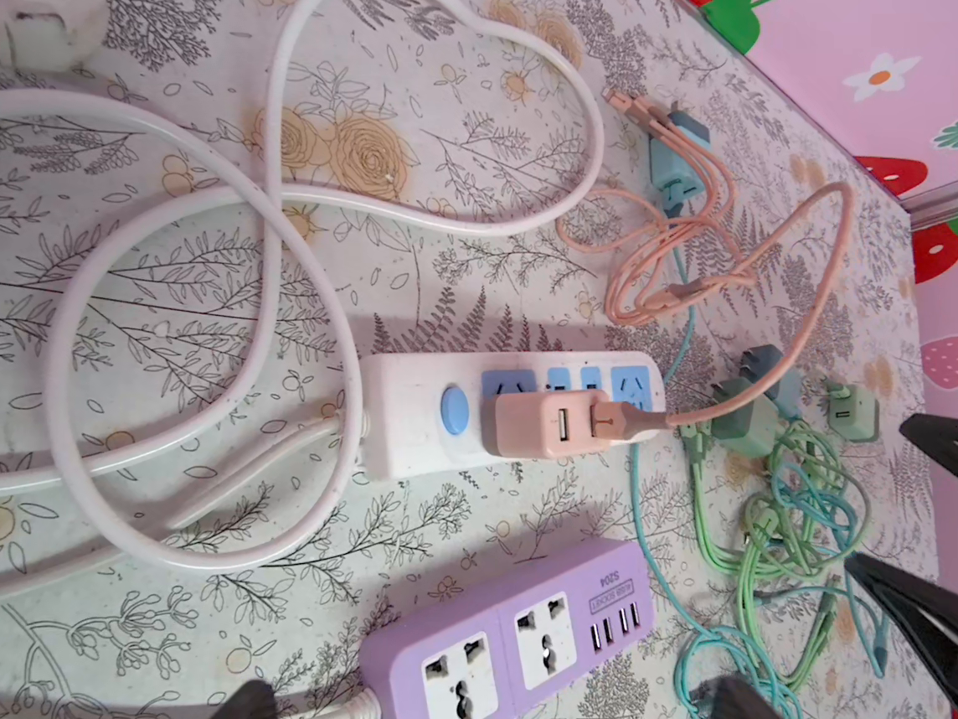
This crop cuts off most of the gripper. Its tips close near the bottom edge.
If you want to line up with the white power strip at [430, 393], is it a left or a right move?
left
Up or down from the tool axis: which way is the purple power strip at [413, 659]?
down
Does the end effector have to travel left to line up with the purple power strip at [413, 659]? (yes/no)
yes
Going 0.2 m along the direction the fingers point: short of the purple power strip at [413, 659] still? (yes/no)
no
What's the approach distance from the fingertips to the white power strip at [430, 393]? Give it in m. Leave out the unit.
0.161
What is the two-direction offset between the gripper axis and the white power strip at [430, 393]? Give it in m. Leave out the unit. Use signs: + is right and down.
[-0.027, 0.026]
